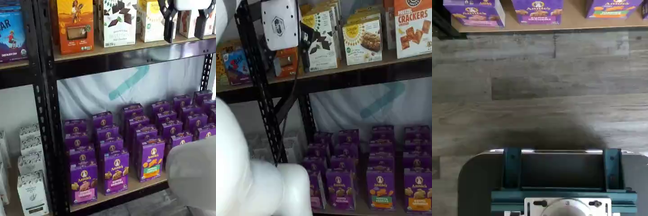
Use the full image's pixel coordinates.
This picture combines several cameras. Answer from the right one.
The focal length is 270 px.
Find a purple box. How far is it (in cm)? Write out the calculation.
Position in the image: (474, 12)
Edges: (451, 13), (504, 13)
Span in pixels = 504 - 451 = 53 px
True span ≈ 15.9 cm
Depth = focal length · true span / span in pixels = 270 · 15.9 / 53 = 81.0 cm
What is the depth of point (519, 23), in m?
0.922
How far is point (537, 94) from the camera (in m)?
0.988
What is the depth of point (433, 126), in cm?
99.9
